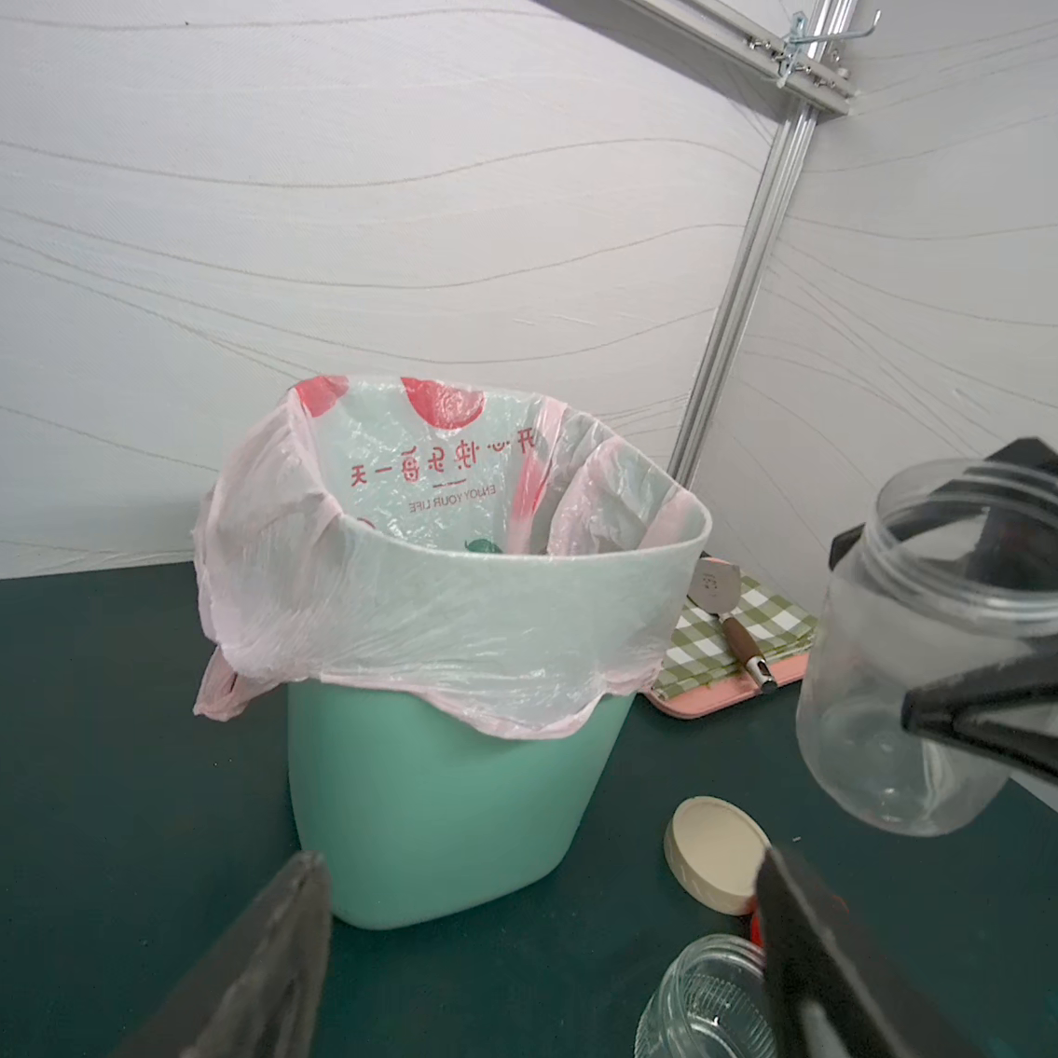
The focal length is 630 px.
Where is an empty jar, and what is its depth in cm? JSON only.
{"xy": [894, 773], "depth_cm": 20.3}
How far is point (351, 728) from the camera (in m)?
0.288
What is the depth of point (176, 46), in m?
0.440
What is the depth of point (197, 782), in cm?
42.5
